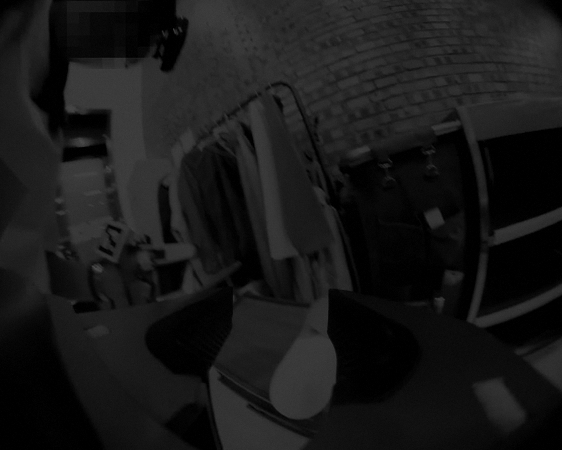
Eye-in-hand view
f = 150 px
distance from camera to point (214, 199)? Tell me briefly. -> Point (214, 199) sits about 74.2 centimeters away.
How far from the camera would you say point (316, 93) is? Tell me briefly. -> It's about 65.2 centimeters away.
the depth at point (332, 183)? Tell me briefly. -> Estimated at 55.4 centimeters.
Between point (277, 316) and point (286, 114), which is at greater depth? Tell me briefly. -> Farther: point (286, 114)
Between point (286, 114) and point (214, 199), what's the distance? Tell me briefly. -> I'd say 63.3 centimeters.
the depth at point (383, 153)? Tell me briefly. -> Roughly 28.0 centimeters.
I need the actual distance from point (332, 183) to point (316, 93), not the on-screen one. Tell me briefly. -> Roughly 55.6 centimeters.
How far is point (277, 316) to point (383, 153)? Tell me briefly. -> Around 54.8 centimeters, point to point.
